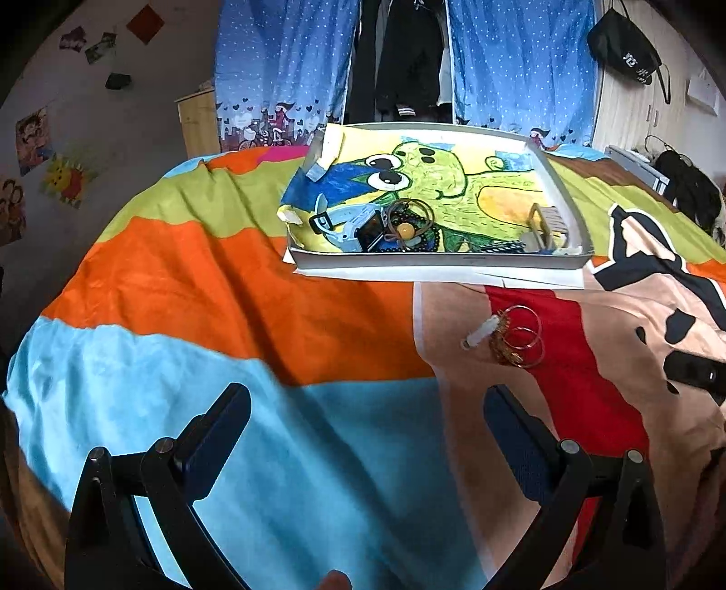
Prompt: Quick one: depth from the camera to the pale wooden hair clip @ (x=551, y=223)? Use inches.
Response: Approximately 9.2 inches

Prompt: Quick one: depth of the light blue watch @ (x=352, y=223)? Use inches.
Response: Approximately 9.8 inches

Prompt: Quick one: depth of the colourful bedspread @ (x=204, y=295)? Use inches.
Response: Approximately 9.6 inches

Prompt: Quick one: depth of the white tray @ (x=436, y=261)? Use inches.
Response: Approximately 10.5 inches

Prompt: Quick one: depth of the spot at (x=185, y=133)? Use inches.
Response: Approximately 43.3 inches

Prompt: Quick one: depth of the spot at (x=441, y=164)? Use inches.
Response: Approximately 13.8 inches

